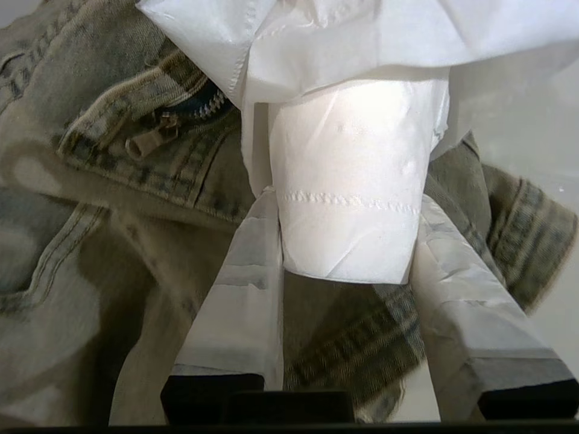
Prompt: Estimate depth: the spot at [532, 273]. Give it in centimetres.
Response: roughly 17.3 cm

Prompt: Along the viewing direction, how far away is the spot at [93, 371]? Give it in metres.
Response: roughly 0.188 m

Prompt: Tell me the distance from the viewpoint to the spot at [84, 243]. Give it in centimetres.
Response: roughly 19.0 cm

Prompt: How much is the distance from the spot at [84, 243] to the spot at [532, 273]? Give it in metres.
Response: roughly 0.208 m

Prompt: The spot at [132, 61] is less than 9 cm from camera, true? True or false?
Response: false

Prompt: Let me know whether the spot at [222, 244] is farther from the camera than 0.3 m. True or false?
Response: false

